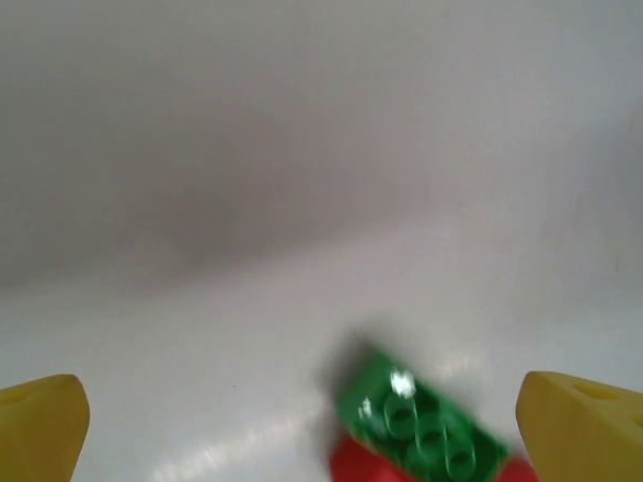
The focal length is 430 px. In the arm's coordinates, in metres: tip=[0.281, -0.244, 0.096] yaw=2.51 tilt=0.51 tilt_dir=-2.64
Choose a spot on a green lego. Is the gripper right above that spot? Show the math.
Green lego: at (391, 412)
Where the gripper would land: (253, 326)
Error right in the picture ≈ 0.048 m
Error up in the picture ≈ -0.030 m
Picture right, in the arm's axes = (cos(yaw), sin(yaw)) = (cos(2.51), sin(2.51)) = (-0.807, 0.590)
Picture up, in the arm's axes = (-sin(yaw), cos(yaw)) = (-0.590, -0.807)
Move = error right × picture right + error up × picture up = 0.048 × (-0.807, 0.590) + (-0.030) × (-0.590, -0.807) = (-0.021, 0.053) m
Goal = tip + move = (0.281, -0.244) + (-0.021, 0.053) = (0.260, -0.191) m
Distance to move = √((-0.021)² + 0.053²) = 0.057 m
Lined up (within 0.02 m)? 0.057 ≥ 0.02, so no
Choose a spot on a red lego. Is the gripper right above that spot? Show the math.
Red lego: at (362, 477)
Where the gripper would land: (253, 326)
Error right in the picture ≈ 0.036 m
Error up in the picture ≈ -0.053 m
Picture right, in the arm's axes = (cos(yaw), sin(yaw)) = (cos(2.51), sin(2.51)) = (-0.807, 0.590)
Picture up, in the arm's axes = (-sin(yaw), cos(yaw)) = (-0.590, -0.807)
Move = error right × picture right + error up × picture up = 0.036 × (-0.807, 0.590) + (-0.053) × (-0.590, -0.807) = (0.002, 0.064) m
Goal = tip + move = (0.281, -0.244) + (0.002, 0.064) = (0.283, -0.180) m
Distance to move = √(0.002² + 0.064²) = 0.064 m
Lined up (within 0.02 m)? 0.064 ≥ 0.02, so no
